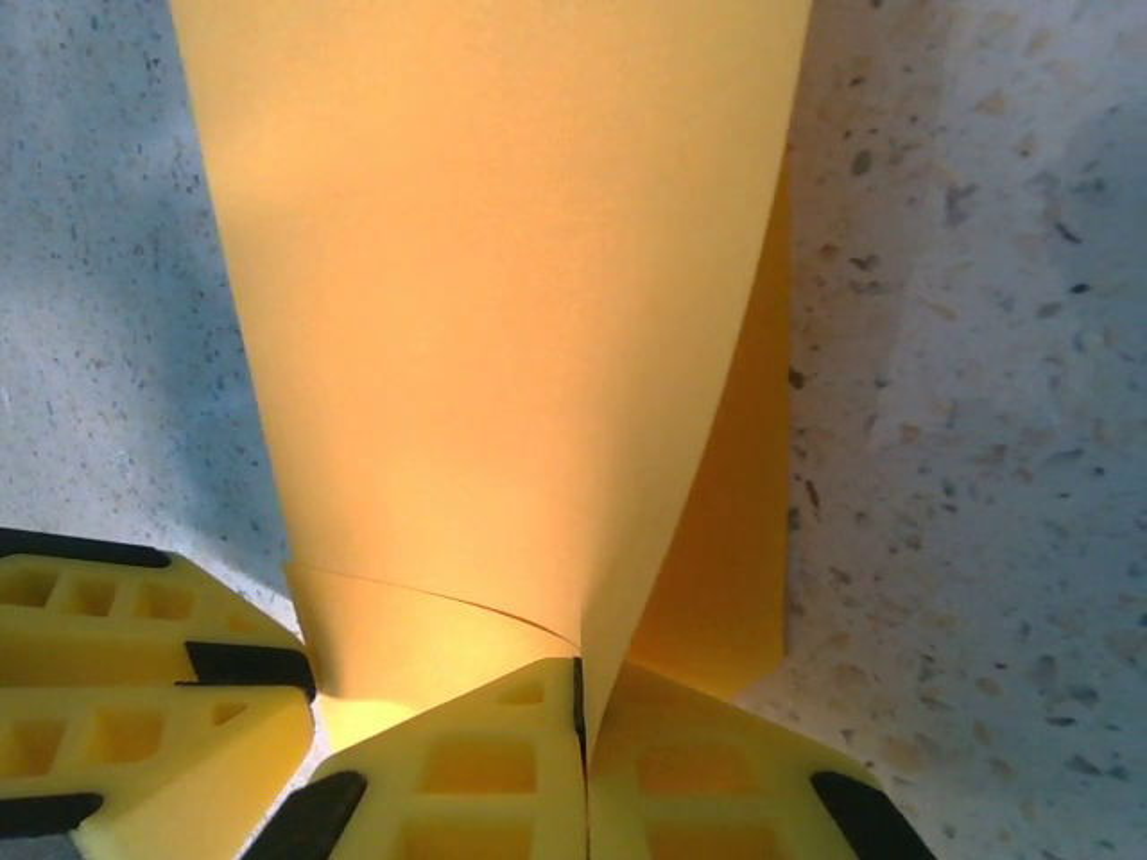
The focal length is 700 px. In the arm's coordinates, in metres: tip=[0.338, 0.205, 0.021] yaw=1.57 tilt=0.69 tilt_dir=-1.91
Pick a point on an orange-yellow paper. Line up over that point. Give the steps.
Orange-yellow paper: at (491, 210)
Where the gripper would land: (620, 671)
Offset right in the image ~ -0.021 m
Offset up in the image ~ 0.063 m
Image right, in the arm's axes = (cos(yaw), sin(yaw)) = (cos(1.57), sin(1.57)) = (0.001, 1.000)
Image up, in the arm's axes = (-sin(yaw), cos(yaw)) = (-1.000, 0.001)
Move = offset right * image right + offset up * image up = -0.021 * (0.001, 1.000) + 0.063 * (-1.000, 0.001) = (-0.063, -0.021) m
Target = tip + move = (0.338, 0.205) + (-0.063, -0.021) = (0.275, 0.184) m
Length of the move = sqrt((-0.063)**2 + (-0.021)**2) = 0.066 m
Lined up before the move (within 0.02 m)? 0.066 >= 0.02, so no
